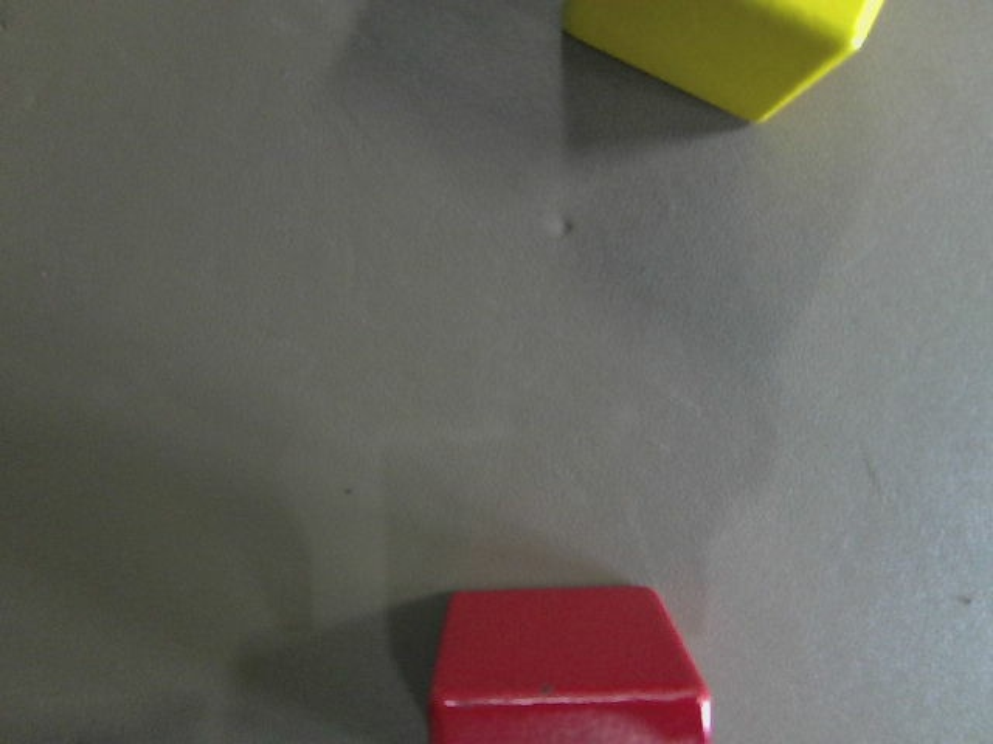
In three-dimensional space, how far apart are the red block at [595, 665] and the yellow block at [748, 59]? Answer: approximately 4.5 inches
